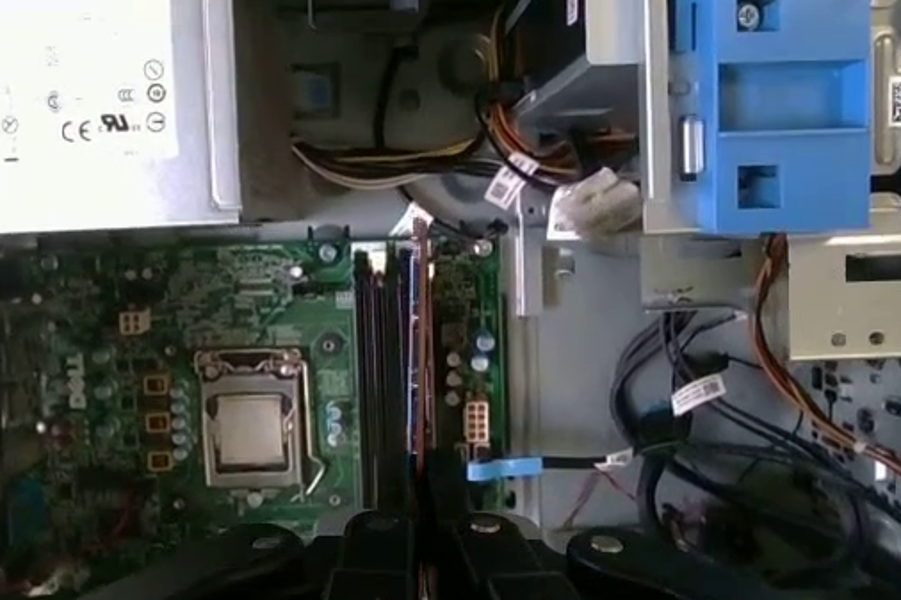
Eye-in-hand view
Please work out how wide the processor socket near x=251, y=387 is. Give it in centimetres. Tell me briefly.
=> The breadth of the processor socket near x=251, y=387 is about 4.8 cm.
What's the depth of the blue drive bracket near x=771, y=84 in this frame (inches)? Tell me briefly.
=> The distance between the lens and the blue drive bracket near x=771, y=84 is 6.9 in.
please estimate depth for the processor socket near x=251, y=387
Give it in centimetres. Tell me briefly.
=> The z-distance from the camera to the processor socket near x=251, y=387 is 32.9 cm.
